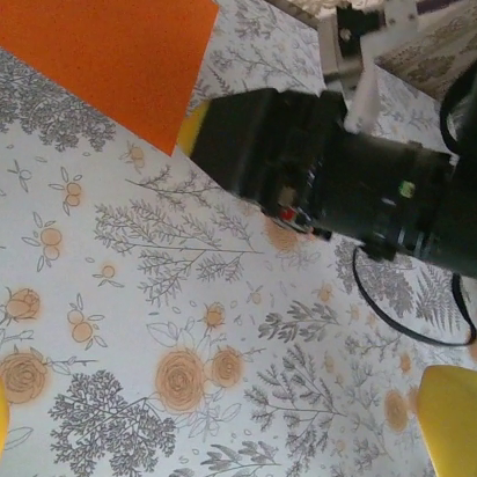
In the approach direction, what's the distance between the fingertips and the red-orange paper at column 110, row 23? Estimated 322 millimetres.
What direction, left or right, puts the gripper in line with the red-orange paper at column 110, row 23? Hmm, left.
